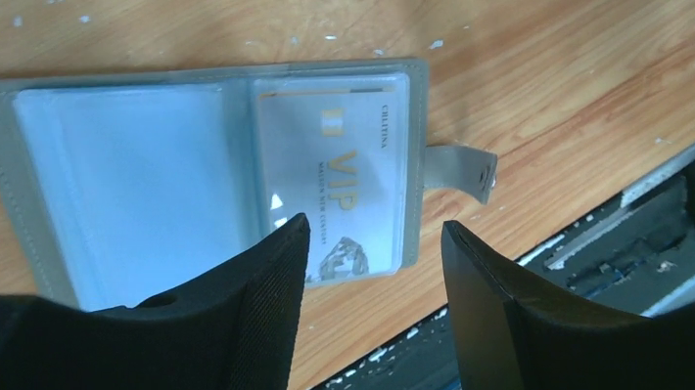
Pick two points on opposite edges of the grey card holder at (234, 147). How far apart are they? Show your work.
Physical size ≈ 17.6 cm
Opposite edges: (2, 197), (495, 170)
Size in the image = √((495 − 2)² + (197 − 170)²) = 494 px
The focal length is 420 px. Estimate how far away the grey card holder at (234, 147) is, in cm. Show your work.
Distance from the camera = focal length × physical size ÷ size in the image = 420 × 17.6 ÷ 494 = 15.0 cm
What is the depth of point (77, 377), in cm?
4.0
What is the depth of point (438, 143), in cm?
20.0
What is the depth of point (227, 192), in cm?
16.2
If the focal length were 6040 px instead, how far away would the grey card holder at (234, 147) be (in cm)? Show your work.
Distance from the camera = focal length × physical size ÷ size in the image = 6040 × 17.6 ÷ 494 = 215.2 cm
